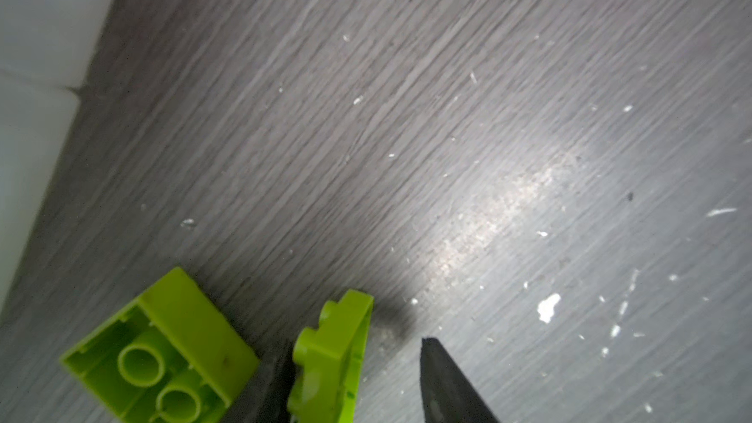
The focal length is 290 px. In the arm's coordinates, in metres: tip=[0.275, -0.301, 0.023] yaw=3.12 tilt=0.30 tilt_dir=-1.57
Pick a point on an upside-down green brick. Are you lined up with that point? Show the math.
Upside-down green brick: at (158, 361)
Where the gripper would land: (351, 359)
Error right in the picture ≈ -0.058 m
Error up in the picture ≈ 0.006 m
Picture right, in the arm's axes = (cos(yaw), sin(yaw)) = (cos(3.12), sin(3.12)) = (-1.000, 0.022)
Picture up, in the arm's axes = (-sin(yaw), cos(yaw)) = (-0.022, -1.000)
Move = error right × picture right + error up × picture up = -0.058 × (-1.000, 0.022) + 0.006 × (-0.022, -1.000) = (0.058, -0.007) m
Target = tip + move = (0.275, -0.301) + (0.058, -0.007) = (0.333, -0.308) m
Length of the move = √(0.058² + (-0.007)²) = 0.058 m
Lined up (within 0.02 m)? 0.058 ≥ 0.02, so no
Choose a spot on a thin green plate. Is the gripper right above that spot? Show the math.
Thin green plate: at (330, 370)
Where the gripper would land: (351, 359)
Error right in the picture ≈ -0.005 m
Error up in the picture ≈ 0.014 m (as if seen from straight overhead; perspective puts the point's pixel below the landing spot)
Picture right, in the arm's axes = (cos(yaw), sin(yaw)) = (cos(3.12), sin(3.12)) = (-1.000, 0.022)
Picture up, in the arm's axes = (-sin(yaw), cos(yaw)) = (-0.022, -1.000)
Move = error right × picture right + error up × picture up = -0.005 × (-1.000, 0.022) + 0.014 × (-0.022, -1.000) = (0.005, -0.014) m
Target = tip + move = (0.275, -0.301) + (0.005, -0.014) = (0.280, -0.315) m
Length of the move = √(0.005² + (-0.014)²) = 0.015 m
Lined up (within 0.02 m)? 0.015 < 0.02, so yes
